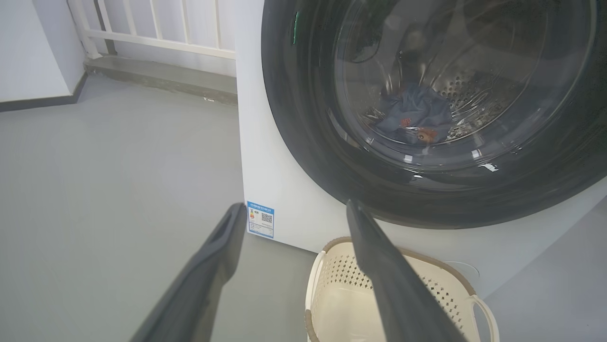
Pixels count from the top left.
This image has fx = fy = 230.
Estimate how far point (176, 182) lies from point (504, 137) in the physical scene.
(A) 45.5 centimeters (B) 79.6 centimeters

B

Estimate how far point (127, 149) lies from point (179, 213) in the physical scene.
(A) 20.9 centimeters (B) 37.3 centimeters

B

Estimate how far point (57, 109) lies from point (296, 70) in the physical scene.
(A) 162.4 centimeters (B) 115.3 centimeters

B

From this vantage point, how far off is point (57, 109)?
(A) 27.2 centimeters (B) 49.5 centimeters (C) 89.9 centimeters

C

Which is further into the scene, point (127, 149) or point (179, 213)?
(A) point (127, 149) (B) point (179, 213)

A

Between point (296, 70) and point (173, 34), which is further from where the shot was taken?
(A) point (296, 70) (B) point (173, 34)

B

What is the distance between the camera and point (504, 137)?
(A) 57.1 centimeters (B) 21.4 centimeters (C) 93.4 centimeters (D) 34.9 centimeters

D

